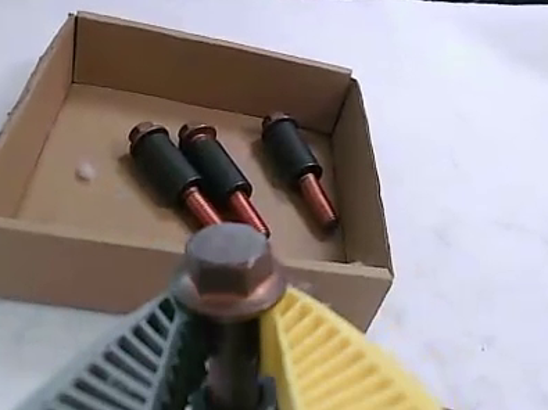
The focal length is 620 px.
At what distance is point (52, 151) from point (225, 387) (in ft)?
0.763

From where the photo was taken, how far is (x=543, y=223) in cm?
36.3

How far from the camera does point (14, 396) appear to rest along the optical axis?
22.8 cm

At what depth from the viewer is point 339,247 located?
0.319 metres

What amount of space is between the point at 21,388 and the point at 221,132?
18.4 centimetres

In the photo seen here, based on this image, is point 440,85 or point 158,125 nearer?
point 158,125

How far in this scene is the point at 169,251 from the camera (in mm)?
233

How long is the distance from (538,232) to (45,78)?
278 millimetres

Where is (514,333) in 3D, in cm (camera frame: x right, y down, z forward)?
(11.0, 5.8, 29.7)

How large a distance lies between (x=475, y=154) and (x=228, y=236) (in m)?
0.318

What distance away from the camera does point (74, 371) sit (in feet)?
0.323

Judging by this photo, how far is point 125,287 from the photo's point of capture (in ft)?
0.813

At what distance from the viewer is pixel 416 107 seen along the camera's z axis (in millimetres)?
434

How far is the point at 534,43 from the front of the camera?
0.560m

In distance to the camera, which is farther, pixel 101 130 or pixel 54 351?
pixel 101 130

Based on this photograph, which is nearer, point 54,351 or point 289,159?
point 54,351

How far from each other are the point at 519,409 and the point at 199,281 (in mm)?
200

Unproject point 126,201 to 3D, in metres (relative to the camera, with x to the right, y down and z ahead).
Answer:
(-0.072, -0.002, 0.306)

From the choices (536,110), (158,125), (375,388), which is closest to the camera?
(375,388)

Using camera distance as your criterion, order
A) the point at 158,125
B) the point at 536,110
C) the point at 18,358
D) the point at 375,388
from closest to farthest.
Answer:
the point at 375,388 → the point at 18,358 → the point at 158,125 → the point at 536,110

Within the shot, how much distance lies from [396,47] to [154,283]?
1.089 ft

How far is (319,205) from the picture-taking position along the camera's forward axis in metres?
0.328

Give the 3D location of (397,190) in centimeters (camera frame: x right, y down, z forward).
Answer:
(7.1, -0.9, 36.2)
